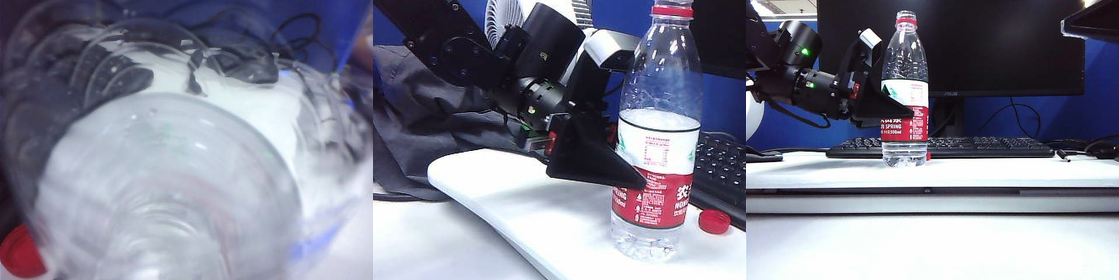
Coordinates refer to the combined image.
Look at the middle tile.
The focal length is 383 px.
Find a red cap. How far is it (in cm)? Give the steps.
Pixel: (714, 222)
Edges: (699, 220), (730, 224)
Apparent size = sqrt((730 - 699)^2 + (224 - 220)^2) = 31 px
Actual size ≈ 3.2 cm
Depth = focal length * actual size / apparent size = 383 * 3.2 / 31 = 39.5 cm
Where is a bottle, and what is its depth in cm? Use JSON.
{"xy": [660, 131], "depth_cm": 29.8}
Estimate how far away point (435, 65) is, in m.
0.36
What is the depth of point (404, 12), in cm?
33.9
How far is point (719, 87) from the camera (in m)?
0.69
